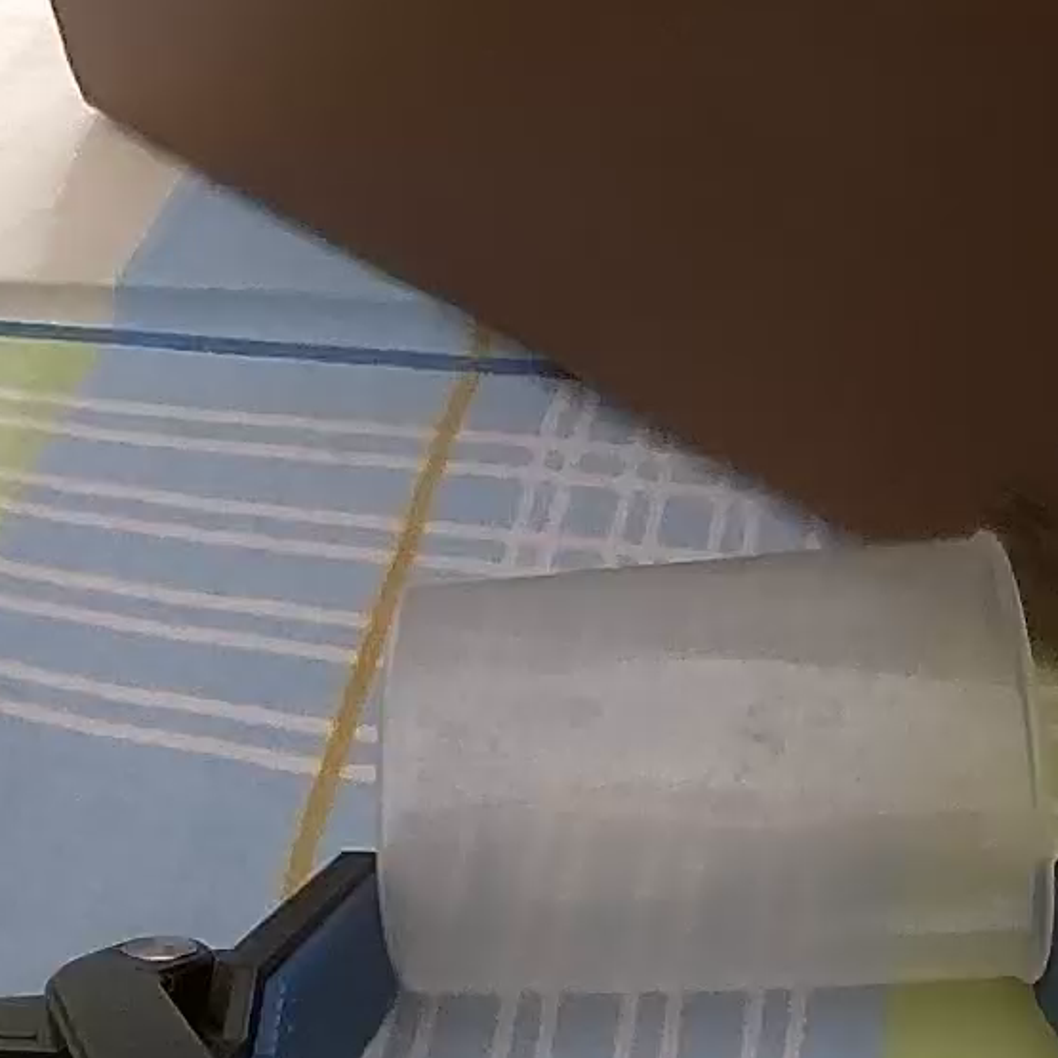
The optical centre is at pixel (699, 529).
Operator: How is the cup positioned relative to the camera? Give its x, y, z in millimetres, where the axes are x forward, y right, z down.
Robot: (123, 3, 20)
